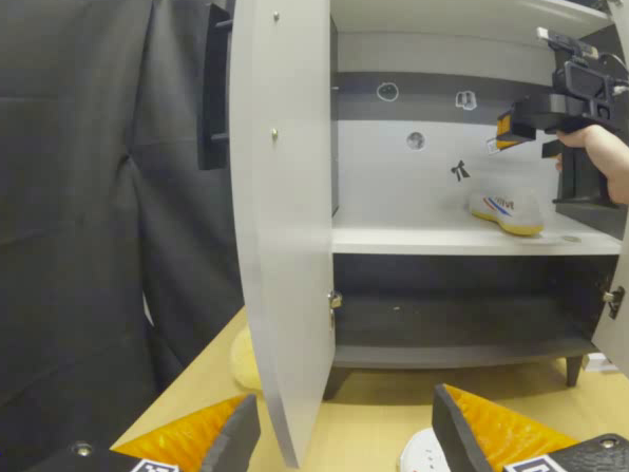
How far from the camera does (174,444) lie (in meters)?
0.092

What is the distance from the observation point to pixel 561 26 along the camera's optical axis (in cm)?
34.2

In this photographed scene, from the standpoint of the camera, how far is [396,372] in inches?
22.14

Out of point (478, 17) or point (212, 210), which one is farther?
point (212, 210)

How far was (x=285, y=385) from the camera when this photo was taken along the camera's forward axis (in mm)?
230

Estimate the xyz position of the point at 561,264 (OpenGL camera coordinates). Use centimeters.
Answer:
(48.7, -6.7, -53.5)

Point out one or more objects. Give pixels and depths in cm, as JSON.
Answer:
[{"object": "shoe cabinet", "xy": [461, 7], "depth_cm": 38.0}]

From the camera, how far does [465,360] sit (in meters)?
0.422

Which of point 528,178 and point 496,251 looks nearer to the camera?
point 496,251

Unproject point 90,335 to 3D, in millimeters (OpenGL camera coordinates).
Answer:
(-639, -314, -759)

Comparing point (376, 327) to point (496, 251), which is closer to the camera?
point (496, 251)

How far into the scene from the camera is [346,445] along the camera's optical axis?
0.402 metres

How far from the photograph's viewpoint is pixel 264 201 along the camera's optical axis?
191 millimetres

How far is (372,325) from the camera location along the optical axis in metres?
0.547

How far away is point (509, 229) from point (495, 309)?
0.231 metres

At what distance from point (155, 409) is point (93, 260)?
1.614ft

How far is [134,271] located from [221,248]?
250 mm

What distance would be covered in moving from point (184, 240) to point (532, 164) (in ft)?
2.701
